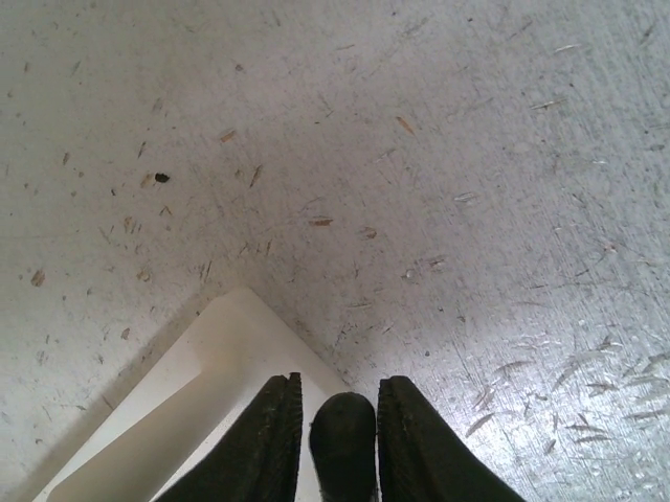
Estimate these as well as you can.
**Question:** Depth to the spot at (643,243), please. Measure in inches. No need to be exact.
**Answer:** 4 in

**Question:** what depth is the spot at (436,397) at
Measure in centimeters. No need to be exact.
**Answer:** 13 cm

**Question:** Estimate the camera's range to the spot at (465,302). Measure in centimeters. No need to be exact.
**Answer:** 12 cm

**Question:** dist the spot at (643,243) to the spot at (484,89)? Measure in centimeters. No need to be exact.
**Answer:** 6 cm

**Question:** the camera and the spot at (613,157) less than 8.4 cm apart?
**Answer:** no

